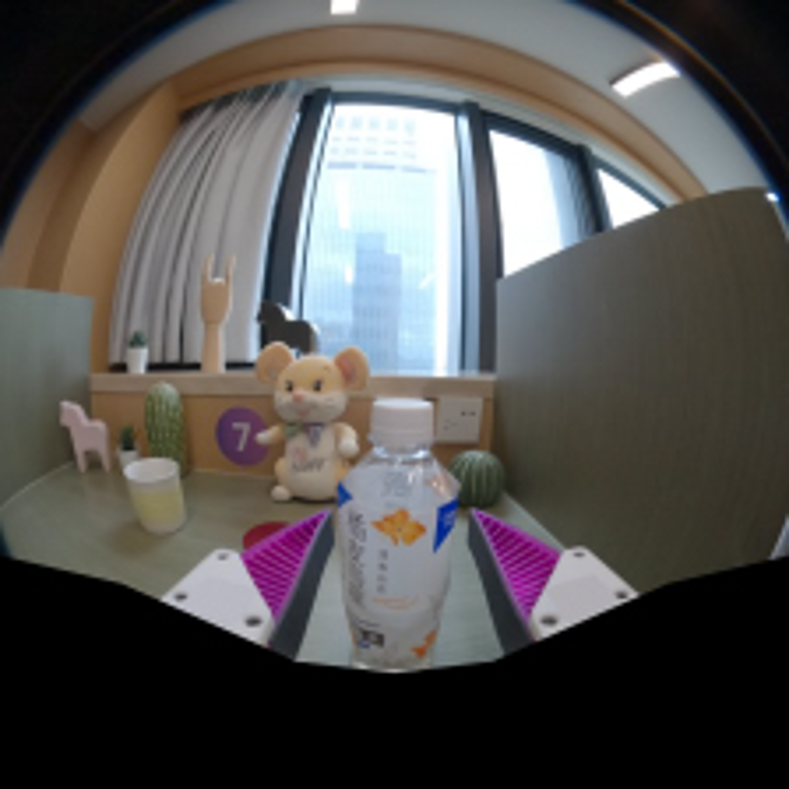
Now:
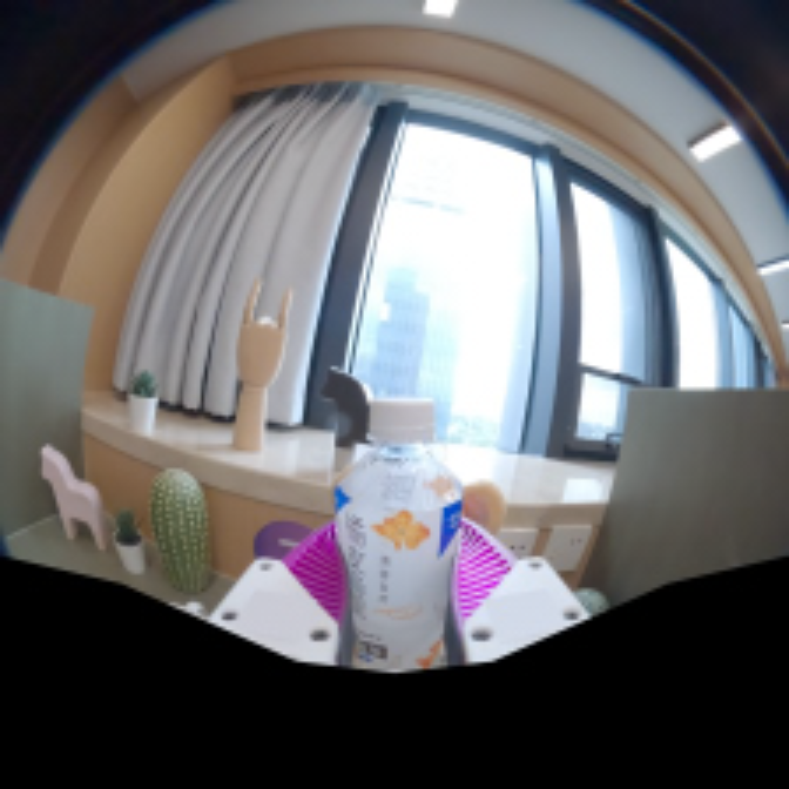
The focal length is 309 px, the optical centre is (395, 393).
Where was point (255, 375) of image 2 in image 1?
[212, 317]
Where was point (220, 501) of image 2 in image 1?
[192, 405]
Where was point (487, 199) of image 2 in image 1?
[410, 156]
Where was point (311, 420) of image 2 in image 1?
hidden
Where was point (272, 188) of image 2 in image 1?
[218, 182]
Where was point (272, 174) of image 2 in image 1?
[217, 171]
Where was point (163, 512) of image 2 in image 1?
[153, 410]
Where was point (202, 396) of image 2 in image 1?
[180, 351]
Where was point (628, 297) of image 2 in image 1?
[560, 226]
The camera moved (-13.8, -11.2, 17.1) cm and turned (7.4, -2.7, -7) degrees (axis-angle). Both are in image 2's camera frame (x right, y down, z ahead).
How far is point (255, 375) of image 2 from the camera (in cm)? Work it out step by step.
Same point in image 1: (212, 317)
Lens distortion: too large to triangulate
Estimated depth ≈ 46.5 cm
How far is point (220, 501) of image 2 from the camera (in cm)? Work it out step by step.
Same point in image 1: (192, 405)
Lens distortion: too large to triangulate
Estimated depth ≈ 36.8 cm
